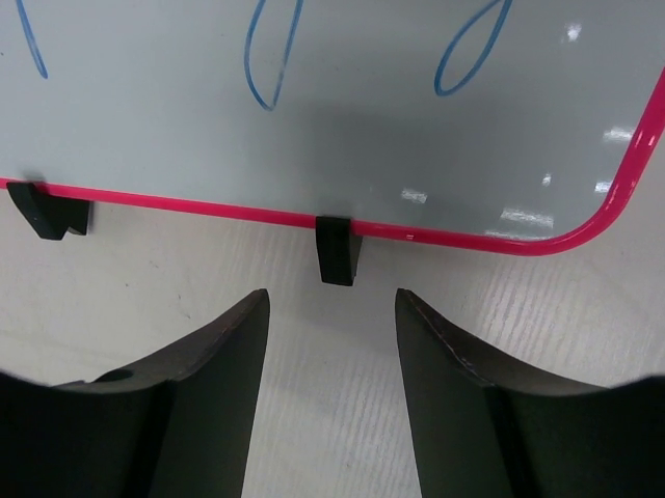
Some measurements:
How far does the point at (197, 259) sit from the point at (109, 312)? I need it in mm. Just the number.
62
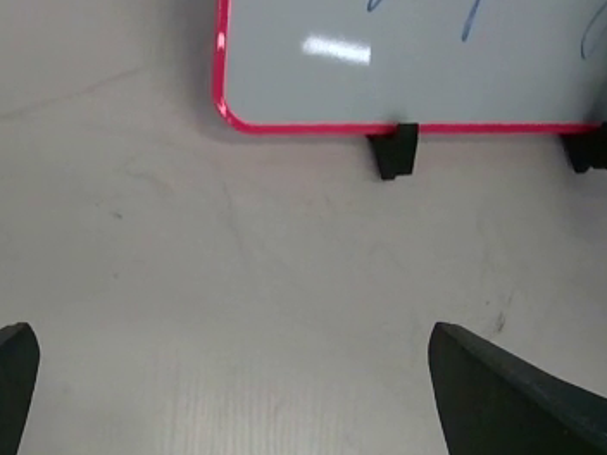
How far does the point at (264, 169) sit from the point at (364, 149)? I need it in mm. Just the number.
66
